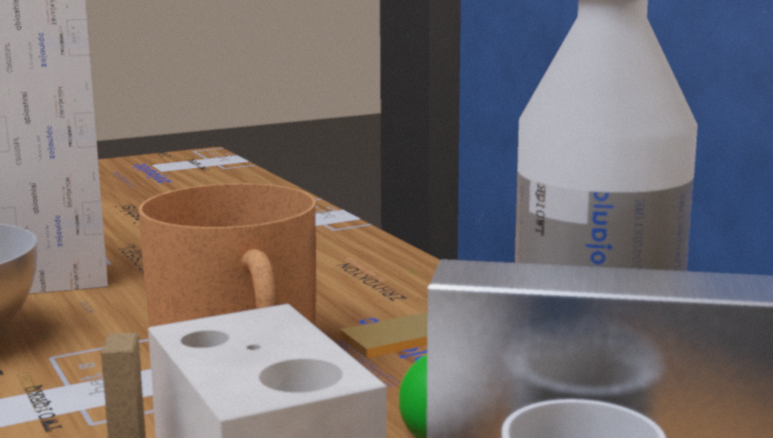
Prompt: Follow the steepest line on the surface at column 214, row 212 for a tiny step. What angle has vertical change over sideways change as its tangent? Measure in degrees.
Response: 89

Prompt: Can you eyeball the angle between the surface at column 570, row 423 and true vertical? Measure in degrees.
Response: 0

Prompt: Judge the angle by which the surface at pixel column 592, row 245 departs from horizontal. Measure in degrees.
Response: 90

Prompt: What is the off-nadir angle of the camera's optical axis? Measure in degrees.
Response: 74

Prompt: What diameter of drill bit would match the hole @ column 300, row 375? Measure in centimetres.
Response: 3.1

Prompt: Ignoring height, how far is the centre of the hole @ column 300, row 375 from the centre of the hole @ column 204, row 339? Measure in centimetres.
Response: 5.4

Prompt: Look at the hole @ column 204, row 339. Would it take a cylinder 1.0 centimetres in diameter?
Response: yes

